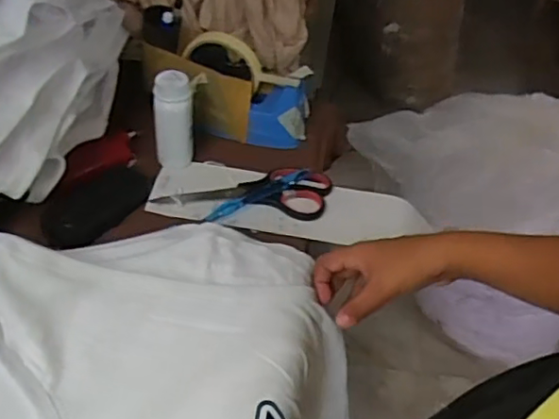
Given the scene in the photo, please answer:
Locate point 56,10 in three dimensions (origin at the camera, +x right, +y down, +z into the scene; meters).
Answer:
(-0.173, -0.154, 0.458)

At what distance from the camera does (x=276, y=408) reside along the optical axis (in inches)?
17.86

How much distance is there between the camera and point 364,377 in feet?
4.536

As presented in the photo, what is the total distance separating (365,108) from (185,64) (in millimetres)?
1526

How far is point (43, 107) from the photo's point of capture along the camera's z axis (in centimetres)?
48.7

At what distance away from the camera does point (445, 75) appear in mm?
2037

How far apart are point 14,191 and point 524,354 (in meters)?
1.286

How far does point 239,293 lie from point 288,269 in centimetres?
5.8

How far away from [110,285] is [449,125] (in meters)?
0.854

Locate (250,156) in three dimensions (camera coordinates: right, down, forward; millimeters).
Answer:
(-32, -59, 658)

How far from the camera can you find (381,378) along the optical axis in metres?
1.400

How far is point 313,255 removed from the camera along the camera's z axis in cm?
58.5

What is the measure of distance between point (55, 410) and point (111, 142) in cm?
29.3

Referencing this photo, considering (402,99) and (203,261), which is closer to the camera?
(203,261)

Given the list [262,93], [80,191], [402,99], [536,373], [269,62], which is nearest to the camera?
[536,373]

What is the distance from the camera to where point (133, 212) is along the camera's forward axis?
59.0 cm

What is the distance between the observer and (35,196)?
1.752 feet

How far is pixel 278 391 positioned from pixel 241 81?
0.330m

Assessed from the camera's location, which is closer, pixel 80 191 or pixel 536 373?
pixel 536 373

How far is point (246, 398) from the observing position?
0.453 m

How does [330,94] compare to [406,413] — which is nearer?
[406,413]

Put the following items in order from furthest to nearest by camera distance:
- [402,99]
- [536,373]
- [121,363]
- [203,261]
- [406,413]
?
[402,99] > [406,413] > [203,261] > [121,363] > [536,373]

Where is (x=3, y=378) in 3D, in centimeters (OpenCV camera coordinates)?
(-20.1, 12.4, 43.0)
